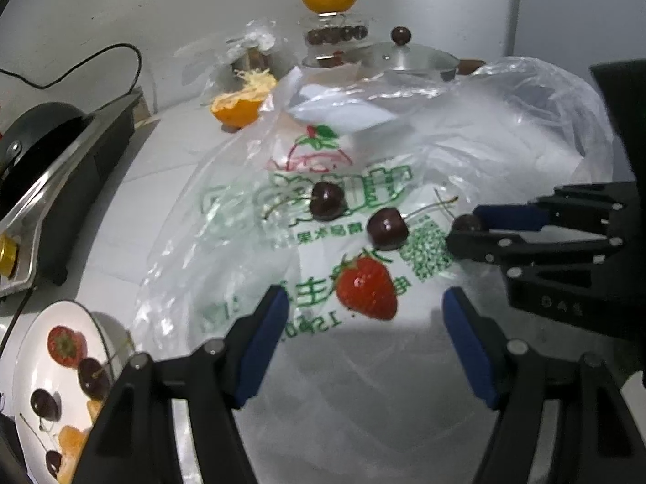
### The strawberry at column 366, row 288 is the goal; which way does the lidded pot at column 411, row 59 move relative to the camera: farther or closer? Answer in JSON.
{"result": "closer"}

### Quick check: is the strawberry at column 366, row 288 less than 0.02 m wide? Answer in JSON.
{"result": false}

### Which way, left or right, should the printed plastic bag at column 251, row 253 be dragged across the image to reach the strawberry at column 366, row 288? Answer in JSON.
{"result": "right"}

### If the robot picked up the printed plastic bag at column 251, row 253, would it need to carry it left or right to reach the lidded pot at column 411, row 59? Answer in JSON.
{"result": "right"}

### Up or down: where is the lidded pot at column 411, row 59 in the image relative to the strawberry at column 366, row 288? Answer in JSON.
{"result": "up"}

